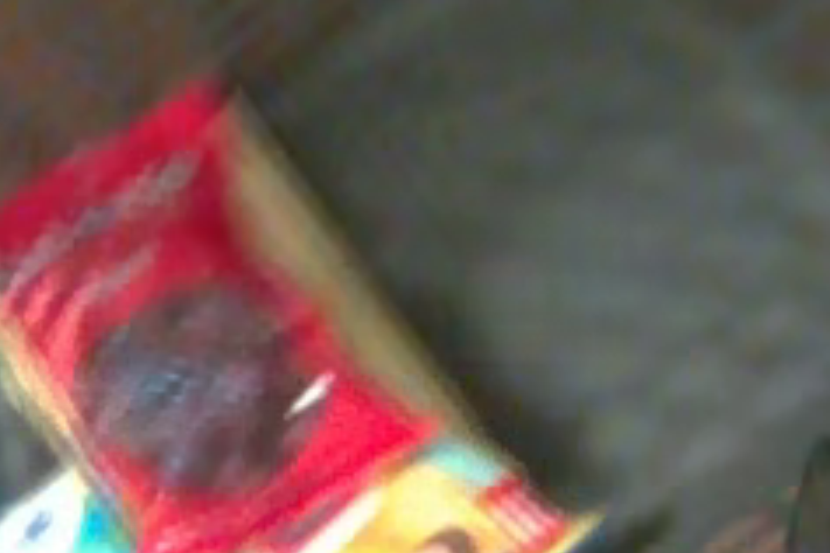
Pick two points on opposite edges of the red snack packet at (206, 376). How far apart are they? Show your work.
Real size ≈ 14.5 cm
Opposite edges: (75, 159), (292, 518)
Size in pixels = √((292 − 75)² + (518 − 159)²) = 419 px
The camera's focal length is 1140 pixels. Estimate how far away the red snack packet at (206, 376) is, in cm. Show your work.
Depth = focal length × real size / size in pixels = 1140 × 14.5 / 419 = 39.5 cm
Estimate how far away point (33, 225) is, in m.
0.415
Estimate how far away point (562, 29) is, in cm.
44.8
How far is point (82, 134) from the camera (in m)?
0.394
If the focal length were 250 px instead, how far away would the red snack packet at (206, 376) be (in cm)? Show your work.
Depth = focal length × real size / size in pixels = 250 × 14.5 / 419 = 8.7 cm
